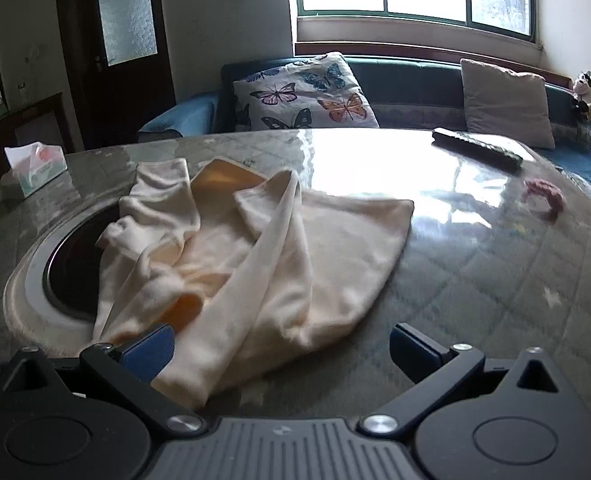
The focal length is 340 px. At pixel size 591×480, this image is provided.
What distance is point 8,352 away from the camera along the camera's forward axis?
189 millimetres

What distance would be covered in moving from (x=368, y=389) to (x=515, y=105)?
1.930m

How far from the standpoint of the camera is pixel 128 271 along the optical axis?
0.248 m

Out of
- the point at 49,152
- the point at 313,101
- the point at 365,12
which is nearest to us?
the point at 49,152

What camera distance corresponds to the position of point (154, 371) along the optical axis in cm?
10.4

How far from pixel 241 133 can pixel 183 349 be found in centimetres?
48.9

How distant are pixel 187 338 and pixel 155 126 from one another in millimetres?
1304

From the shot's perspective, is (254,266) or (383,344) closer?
(383,344)

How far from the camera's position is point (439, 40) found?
202.4 cm

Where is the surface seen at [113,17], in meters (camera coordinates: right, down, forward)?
(-1.358, -1.705, 1.853)

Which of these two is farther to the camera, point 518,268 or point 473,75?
point 473,75

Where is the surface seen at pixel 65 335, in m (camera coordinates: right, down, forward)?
(-0.181, 0.075, 0.213)

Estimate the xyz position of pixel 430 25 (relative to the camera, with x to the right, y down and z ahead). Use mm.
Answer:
(1016, -1593, 1978)

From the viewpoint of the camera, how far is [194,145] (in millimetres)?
551

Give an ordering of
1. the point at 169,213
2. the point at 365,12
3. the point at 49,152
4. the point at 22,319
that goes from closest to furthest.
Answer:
the point at 22,319, the point at 169,213, the point at 49,152, the point at 365,12

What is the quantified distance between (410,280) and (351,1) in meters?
2.617

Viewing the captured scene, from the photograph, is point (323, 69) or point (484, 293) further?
point (323, 69)

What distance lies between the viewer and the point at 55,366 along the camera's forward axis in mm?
71

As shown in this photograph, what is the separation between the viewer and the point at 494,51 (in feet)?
6.532

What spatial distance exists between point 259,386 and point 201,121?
4.834 feet

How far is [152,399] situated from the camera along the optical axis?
6.2 cm

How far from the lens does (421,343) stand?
0.343 feet

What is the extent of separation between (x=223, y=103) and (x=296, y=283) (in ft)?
5.566
